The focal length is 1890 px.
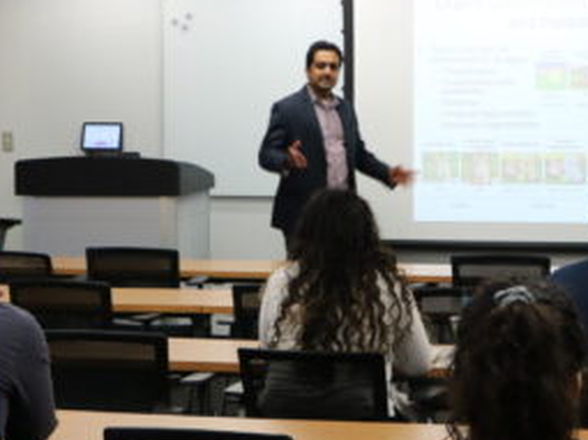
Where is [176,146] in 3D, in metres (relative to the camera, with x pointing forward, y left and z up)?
(13.82, 0.85, 0.54)

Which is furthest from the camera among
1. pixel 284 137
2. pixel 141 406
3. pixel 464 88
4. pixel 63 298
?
pixel 464 88

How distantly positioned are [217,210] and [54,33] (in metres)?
1.85

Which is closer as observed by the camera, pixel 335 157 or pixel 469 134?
pixel 335 157

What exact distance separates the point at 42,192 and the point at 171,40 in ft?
6.01

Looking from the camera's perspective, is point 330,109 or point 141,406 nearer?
point 141,406

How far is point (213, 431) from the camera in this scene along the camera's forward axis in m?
4.59

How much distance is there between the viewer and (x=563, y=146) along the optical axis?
12953 millimetres

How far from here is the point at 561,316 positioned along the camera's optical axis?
2805 mm

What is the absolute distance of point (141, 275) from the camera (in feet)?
31.8

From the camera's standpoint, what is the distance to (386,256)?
592 cm

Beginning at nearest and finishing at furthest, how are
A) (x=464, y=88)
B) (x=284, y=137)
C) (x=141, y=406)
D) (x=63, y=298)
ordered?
(x=141, y=406)
(x=63, y=298)
(x=284, y=137)
(x=464, y=88)

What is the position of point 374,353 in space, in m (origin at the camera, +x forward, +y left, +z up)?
(5.71, -0.24, -0.41)

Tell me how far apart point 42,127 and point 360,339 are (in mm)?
8647

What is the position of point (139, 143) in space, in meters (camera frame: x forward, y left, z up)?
(13.97, 1.13, 0.56)

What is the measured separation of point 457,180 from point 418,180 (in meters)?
0.28

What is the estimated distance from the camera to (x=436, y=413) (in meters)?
6.84

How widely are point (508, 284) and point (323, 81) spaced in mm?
7799

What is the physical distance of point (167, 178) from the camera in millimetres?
12250

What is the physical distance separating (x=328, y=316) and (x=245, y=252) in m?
7.86

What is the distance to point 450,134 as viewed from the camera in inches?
517

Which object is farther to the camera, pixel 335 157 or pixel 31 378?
pixel 335 157

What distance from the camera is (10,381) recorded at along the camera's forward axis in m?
5.01
